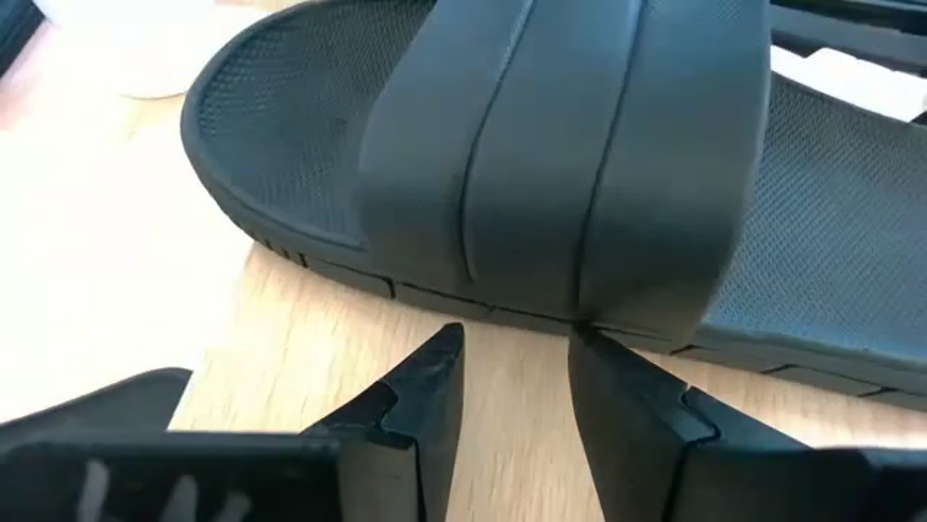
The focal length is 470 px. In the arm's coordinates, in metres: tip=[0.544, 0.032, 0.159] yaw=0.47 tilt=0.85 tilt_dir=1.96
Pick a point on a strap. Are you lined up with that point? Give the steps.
Strap: pixel (581, 160)
Going straight down, the gripper lands at: (499, 370)
Gap right in the image ≈ 0.007 m
Gap up in the image ≈ 0.023 m
Image right, in the arm's axes = (cos(yaw), sin(yaw)) = (cos(0.47), sin(0.47)) = (0.892, 0.453)
Image up, in the arm's axes = (-sin(yaw), cos(yaw)) = (-0.453, 0.892)
Move = gap right * image right + gap up * image up = 0.007 * (0.892, 0.453) + 0.023 * (-0.453, 0.892) = (-0.004, 0.024) m
Goal = tip + move = (0.544, 0.032) + (-0.004, 0.024) = (0.540, 0.056) m
Length of the move = sqrt((-0.004)^2 + 0.024^2) = 0.024 m
Lined up (within 0.02 m)? 0.024 >= 0.02, so no
